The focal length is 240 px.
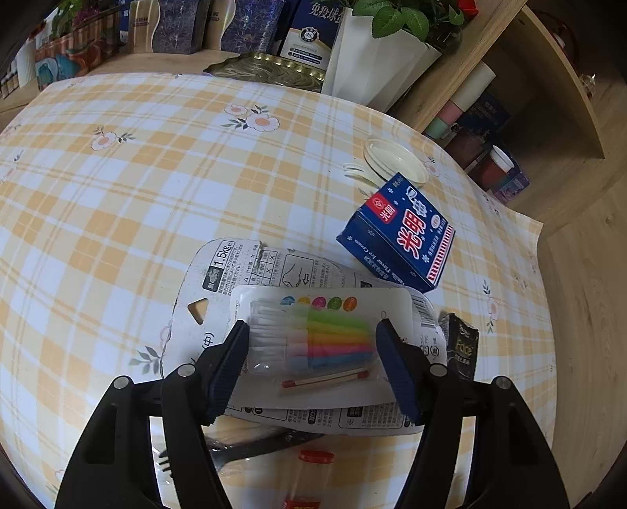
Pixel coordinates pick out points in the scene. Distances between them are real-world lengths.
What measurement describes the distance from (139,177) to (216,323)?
5.46 inches

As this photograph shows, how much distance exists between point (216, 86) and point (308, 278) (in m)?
0.289

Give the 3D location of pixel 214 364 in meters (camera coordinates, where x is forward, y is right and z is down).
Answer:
(0.076, -0.035, 0.037)

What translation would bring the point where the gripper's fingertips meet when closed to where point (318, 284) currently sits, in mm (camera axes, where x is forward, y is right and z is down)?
(16, 4, -20)

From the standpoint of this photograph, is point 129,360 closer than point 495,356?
Yes

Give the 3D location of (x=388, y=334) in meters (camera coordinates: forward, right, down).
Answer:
(0.096, 0.033, 0.032)

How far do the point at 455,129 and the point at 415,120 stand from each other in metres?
0.172

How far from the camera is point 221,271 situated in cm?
14.2

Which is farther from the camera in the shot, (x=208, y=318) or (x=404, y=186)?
(x=404, y=186)

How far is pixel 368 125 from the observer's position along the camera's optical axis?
30.6cm

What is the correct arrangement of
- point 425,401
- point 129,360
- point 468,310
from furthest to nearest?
point 468,310 > point 129,360 > point 425,401

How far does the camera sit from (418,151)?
1.088ft

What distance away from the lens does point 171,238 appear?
144 mm

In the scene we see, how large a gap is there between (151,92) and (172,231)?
0.761 feet

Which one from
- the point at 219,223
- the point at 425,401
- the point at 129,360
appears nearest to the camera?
the point at 425,401

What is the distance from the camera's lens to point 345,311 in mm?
128

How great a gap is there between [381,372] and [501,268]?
31.1 cm

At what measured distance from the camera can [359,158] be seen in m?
0.260

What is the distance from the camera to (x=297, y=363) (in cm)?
11.2

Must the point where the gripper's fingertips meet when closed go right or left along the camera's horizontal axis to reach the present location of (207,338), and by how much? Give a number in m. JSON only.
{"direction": "left", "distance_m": 0.059}

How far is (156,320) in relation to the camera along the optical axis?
0.391 ft

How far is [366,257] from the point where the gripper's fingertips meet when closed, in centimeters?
7.8

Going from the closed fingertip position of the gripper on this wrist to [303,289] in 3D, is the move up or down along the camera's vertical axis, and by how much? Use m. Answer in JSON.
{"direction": "up", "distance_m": 0.019}

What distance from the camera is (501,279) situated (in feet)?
0.901

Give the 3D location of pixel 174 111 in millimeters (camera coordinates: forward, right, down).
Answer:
(198, -152, -165)

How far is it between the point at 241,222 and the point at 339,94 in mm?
309

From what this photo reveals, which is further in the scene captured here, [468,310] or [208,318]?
[468,310]
